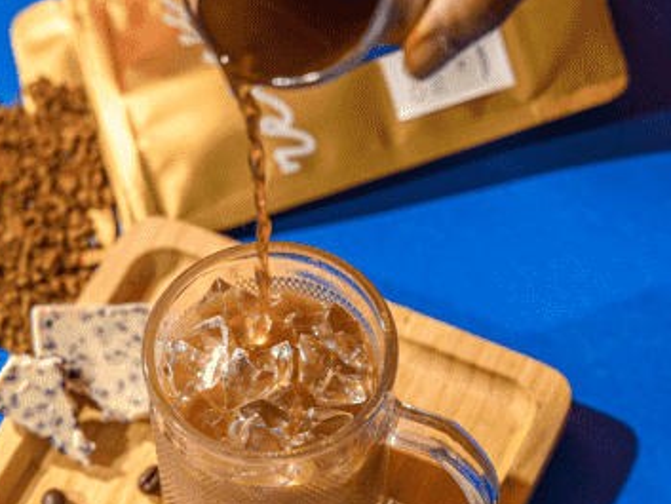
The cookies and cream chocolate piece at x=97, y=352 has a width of 0.05 meters.
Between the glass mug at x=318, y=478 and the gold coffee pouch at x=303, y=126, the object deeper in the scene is the gold coffee pouch.
